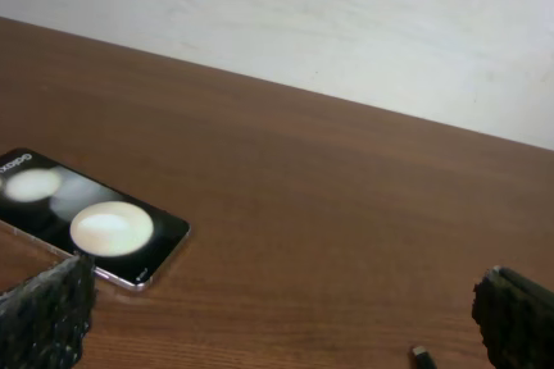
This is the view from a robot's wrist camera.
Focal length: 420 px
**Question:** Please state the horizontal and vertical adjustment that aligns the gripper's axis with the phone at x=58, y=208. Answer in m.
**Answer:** 0.172 m to the left, 0.106 m down

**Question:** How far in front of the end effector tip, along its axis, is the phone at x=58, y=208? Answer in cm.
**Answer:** 17.8 cm

